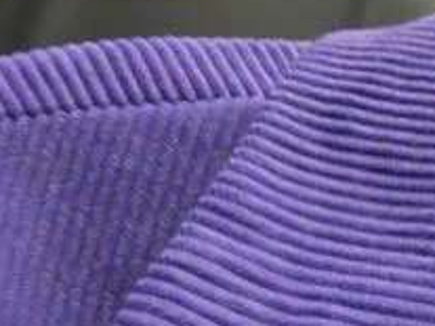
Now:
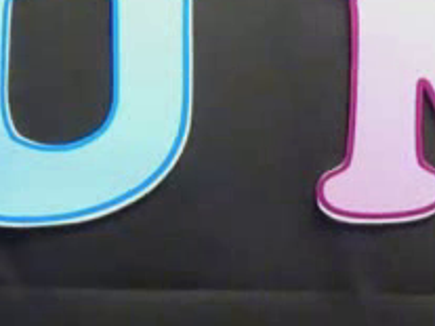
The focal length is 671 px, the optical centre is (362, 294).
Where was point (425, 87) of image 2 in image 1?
hidden
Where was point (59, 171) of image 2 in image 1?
out of view
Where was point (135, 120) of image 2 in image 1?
hidden
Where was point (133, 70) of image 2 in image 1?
hidden
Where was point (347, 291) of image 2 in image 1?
out of view
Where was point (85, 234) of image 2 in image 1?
out of view
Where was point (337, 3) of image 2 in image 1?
hidden
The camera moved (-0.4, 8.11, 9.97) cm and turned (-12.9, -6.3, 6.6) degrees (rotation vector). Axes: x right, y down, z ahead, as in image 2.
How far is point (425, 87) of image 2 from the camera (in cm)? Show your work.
Same point in image 1: hidden, so can't triangulate
Depth by eye ≈ 53.3 cm
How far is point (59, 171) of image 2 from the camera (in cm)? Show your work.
Same point in image 1: out of view, so can't triangulate
Depth by eye ≈ 52.2 cm
